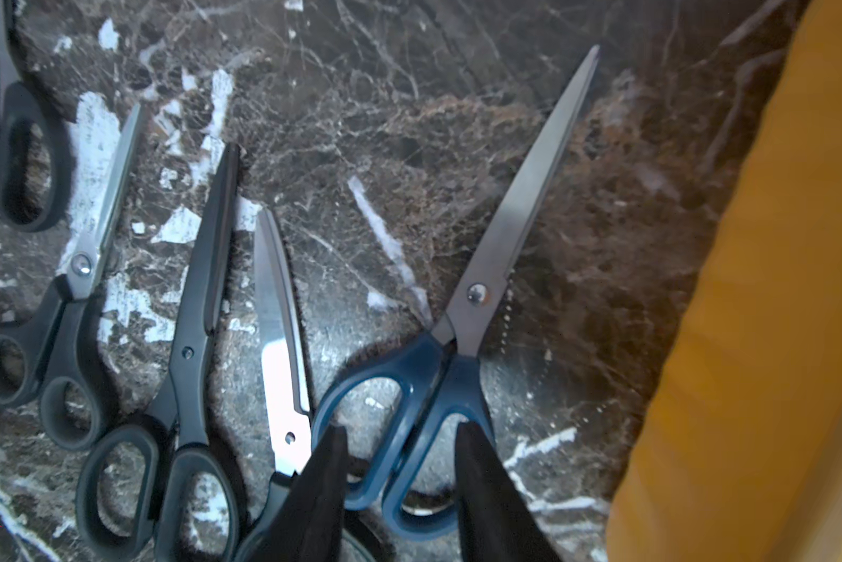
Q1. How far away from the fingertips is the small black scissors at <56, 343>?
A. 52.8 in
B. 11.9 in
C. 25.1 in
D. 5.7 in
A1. D

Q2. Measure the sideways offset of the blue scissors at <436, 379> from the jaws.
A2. Right 0.5 in

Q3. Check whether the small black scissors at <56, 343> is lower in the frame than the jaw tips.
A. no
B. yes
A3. A

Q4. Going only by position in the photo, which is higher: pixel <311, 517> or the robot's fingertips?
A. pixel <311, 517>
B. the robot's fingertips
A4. B

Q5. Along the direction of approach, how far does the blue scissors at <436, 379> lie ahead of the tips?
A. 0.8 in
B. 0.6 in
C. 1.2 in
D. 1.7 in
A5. C

